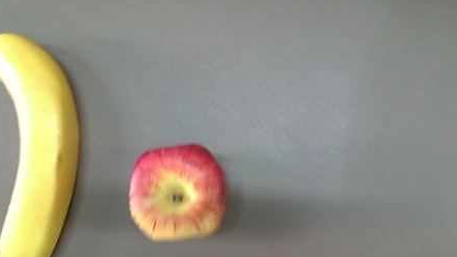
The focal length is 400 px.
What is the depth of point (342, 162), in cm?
30.9
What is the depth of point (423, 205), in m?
0.309
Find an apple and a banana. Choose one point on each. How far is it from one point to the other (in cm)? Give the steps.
Apple: pixel (178, 191), depth: about 25.8 cm
Banana: pixel (33, 79), depth: about 28.1 cm
Difference in the image plane: about 13.1 cm
Depth difference = 28.1 - 25.8 = 2.3 cm
Distance = sqrt(difference in the image plane^2 + depth difference^2) = sqrt(13.1^2 + 2.3^2) = 13.3 cm
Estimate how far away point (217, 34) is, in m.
0.306
